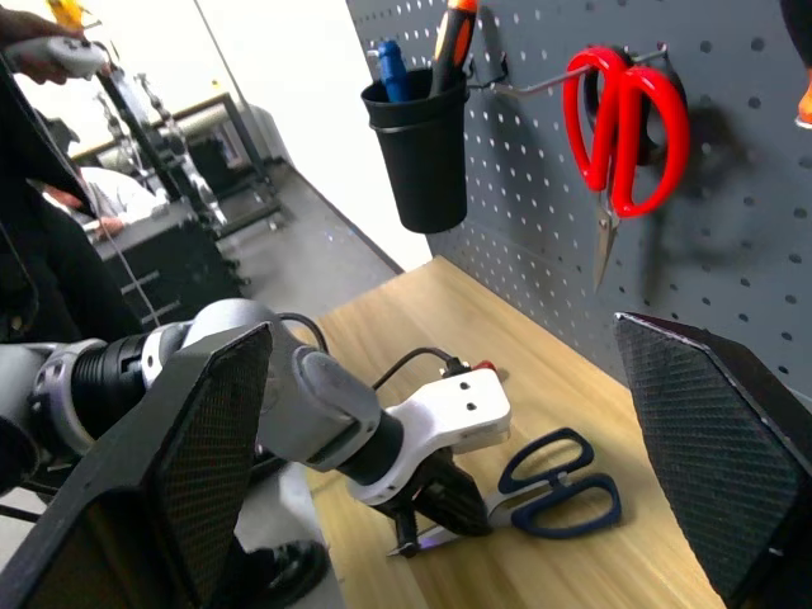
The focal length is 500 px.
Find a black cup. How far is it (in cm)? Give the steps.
Position in the image: (419, 132)
Edge pixels: (408, 74), (456, 225)
Span in the image = √((456 − 408)² + (225 − 74)²) = 158 px
True span ≈ 12.6 cm
Depth = focal length × true span ÷ span in the image = 500 × 12.6 ÷ 158 = 39.9 cm
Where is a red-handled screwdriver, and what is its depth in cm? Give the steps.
Position in the image: (454, 34)
Edge pixels: (437, 45), (467, 50)
Span in the image = √((467 − 437)² + (50 − 45)²) = 30 px
True span ≈ 2.2 cm
Depth = focal length × true span ÷ span in the image = 500 × 2.2 ÷ 30 = 36.7 cm
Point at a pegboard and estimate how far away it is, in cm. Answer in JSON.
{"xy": [720, 263], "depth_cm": 27.9}
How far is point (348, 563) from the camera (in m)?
0.376
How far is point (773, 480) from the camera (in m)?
0.062
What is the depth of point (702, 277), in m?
0.295
